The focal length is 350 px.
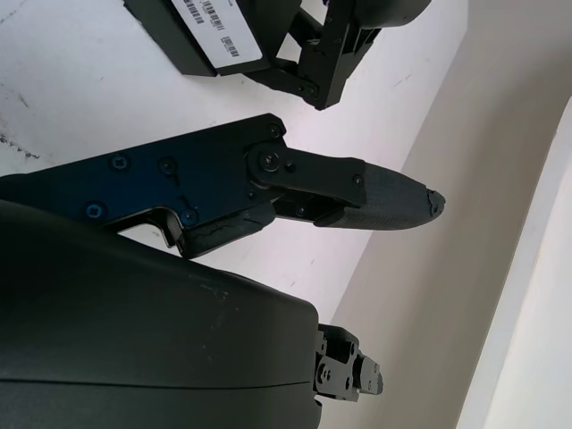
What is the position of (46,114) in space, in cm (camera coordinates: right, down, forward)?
(-14.2, -5.8, 20.0)

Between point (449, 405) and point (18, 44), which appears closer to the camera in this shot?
point (18, 44)

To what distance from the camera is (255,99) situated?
0.330 m

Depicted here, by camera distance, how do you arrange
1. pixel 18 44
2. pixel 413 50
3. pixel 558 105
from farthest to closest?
1. pixel 558 105
2. pixel 413 50
3. pixel 18 44

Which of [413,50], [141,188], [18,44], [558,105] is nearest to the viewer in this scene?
[141,188]

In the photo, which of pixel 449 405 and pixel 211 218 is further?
pixel 449 405

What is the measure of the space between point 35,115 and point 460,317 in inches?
28.53

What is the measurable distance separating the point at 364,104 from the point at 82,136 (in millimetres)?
393

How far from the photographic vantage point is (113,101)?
0.744ft

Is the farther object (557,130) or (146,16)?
(557,130)

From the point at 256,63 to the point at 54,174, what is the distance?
0.175 m

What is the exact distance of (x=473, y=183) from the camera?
748 millimetres

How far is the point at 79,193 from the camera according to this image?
69 millimetres

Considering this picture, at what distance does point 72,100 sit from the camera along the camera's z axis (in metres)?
0.208

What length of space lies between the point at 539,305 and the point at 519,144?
339 millimetres

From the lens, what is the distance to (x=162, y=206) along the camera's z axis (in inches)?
2.97

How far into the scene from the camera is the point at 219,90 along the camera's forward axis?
11.52 inches

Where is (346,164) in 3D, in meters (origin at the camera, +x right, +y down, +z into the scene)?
(0.015, -0.014, 0.097)

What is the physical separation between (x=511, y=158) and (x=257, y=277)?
639 millimetres

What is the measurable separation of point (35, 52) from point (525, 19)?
982 mm

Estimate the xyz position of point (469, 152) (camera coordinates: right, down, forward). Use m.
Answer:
(0.384, -0.137, 0.762)

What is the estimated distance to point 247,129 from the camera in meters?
0.088

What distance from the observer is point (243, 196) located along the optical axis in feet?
0.278
